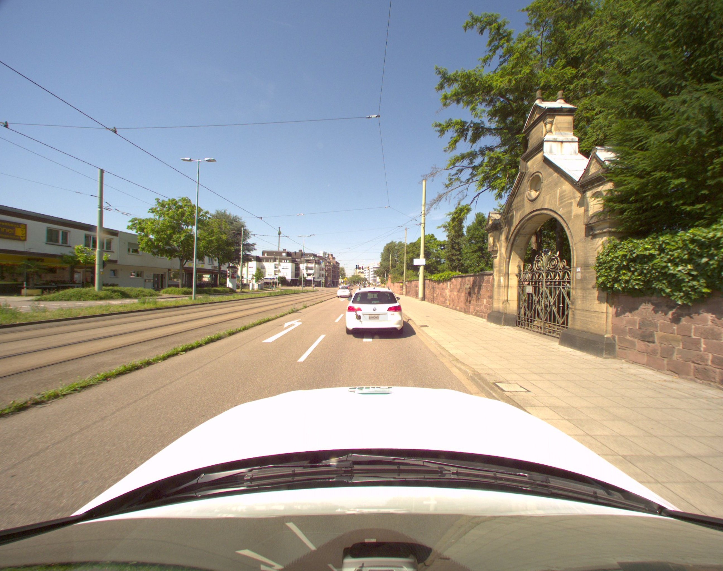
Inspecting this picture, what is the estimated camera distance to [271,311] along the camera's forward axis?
14.9 metres

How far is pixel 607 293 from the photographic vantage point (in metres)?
5.48

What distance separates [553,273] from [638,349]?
8.43 feet

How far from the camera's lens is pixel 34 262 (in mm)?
21520

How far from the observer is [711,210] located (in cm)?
417

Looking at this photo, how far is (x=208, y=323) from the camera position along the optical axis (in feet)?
34.1

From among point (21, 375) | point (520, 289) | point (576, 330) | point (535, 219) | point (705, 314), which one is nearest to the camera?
point (705, 314)

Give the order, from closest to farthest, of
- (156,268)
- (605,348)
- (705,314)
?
(705,314) → (605,348) → (156,268)

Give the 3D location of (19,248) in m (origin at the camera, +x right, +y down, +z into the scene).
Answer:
(-28.39, -2.90, 22.14)

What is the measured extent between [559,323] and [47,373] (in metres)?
10.3

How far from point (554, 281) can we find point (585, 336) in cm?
152

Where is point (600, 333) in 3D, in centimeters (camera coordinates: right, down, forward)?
(487, 101, 563)

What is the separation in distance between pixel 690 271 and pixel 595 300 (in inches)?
78.6

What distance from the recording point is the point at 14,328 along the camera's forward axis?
27.1ft

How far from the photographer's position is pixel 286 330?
918cm

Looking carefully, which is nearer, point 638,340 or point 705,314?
point 705,314

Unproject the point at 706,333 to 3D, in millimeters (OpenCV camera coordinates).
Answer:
(4866, 698, 3871)

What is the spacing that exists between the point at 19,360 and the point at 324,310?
37.4 feet

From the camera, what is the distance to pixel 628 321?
504 cm

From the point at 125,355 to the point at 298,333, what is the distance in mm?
3997

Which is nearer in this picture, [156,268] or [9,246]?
[9,246]

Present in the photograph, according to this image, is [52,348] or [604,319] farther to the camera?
[52,348]

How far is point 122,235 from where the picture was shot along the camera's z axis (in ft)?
102
